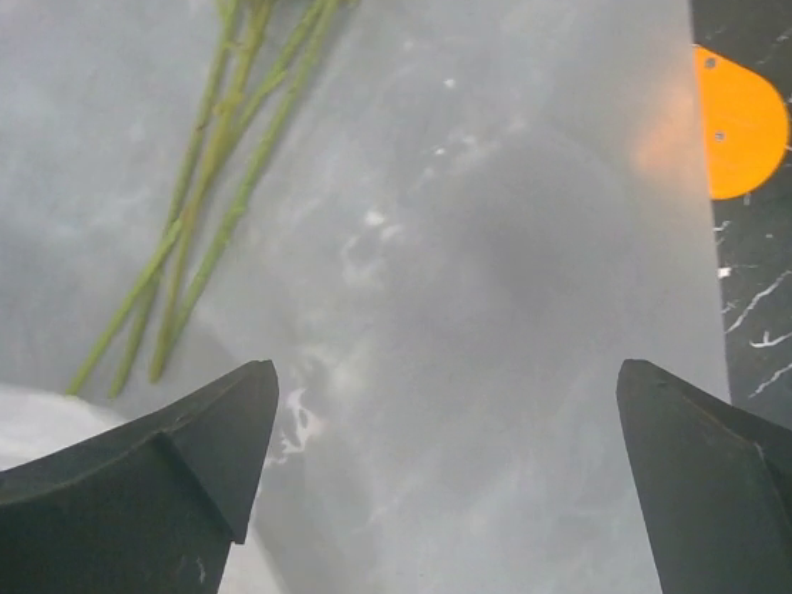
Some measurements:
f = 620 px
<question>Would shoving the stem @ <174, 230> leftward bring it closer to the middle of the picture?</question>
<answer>no</answer>
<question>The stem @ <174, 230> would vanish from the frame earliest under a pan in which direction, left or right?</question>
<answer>right</answer>
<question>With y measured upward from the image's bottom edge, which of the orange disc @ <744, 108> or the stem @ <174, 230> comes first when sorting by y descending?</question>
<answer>the orange disc</answer>
